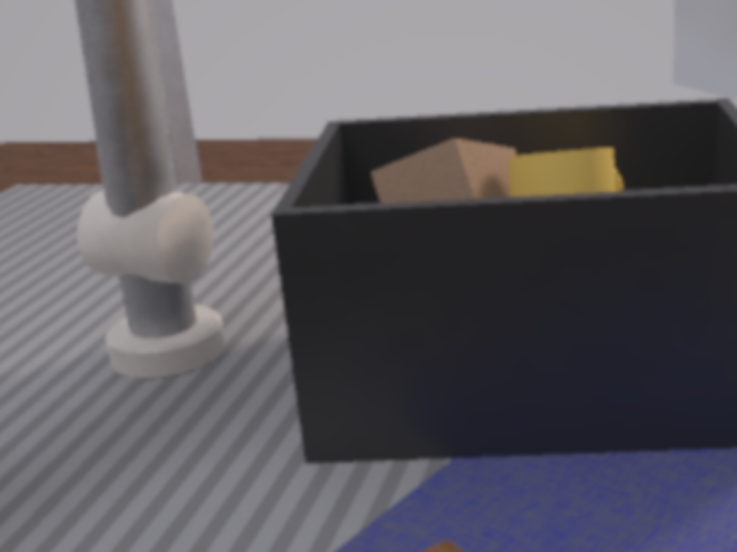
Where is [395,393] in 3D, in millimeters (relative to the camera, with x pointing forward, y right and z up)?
(878, 22, -95)

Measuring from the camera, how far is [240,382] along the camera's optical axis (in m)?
1.072

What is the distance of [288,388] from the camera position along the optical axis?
1047 mm

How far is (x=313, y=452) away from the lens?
90.7cm

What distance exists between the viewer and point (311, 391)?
886 millimetres

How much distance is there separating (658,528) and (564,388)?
13.8 centimetres

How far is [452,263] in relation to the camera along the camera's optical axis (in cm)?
83.1

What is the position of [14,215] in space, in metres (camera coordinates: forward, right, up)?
(1.684, -0.530, 0.090)

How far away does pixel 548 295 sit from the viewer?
83.2cm

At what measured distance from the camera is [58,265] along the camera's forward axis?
4.752 ft

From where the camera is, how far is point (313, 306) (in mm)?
858

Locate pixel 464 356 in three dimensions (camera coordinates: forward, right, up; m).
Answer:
(0.859, 0.076, -0.064)

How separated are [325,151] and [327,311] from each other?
0.206 metres

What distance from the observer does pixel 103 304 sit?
130.3 centimetres
